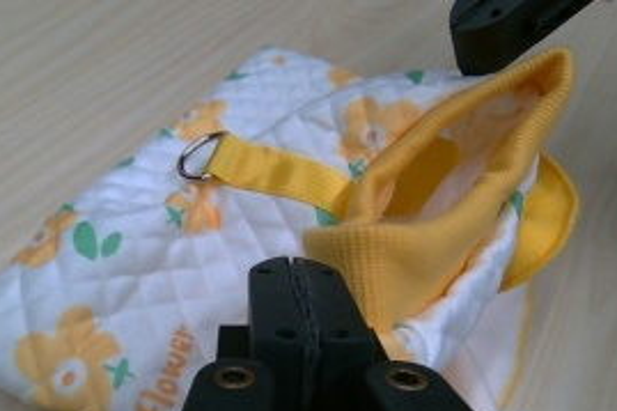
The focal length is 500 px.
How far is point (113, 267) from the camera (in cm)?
14.7
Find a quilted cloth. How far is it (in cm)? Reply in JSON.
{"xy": [88, 327], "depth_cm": 14.2}
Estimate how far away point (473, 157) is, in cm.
14.3
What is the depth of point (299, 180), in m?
0.163
